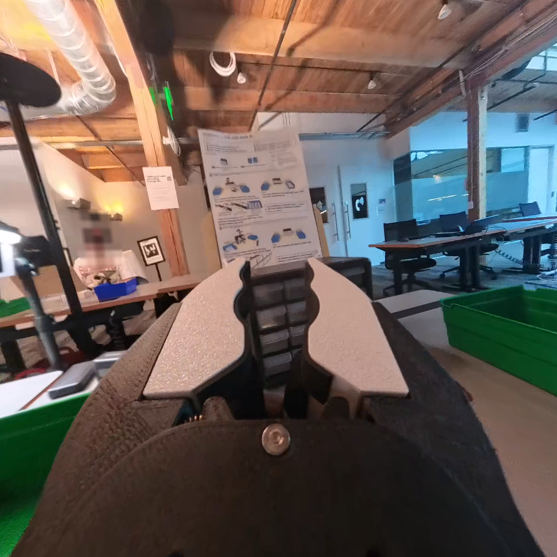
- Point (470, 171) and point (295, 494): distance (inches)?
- 211.5 in
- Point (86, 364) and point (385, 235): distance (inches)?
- 138.4 in
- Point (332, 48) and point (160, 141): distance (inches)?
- 96.3 in
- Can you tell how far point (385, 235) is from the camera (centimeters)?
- 334.5 cm
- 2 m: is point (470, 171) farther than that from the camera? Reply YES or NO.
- YES
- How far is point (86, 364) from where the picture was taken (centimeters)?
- 59.7 cm
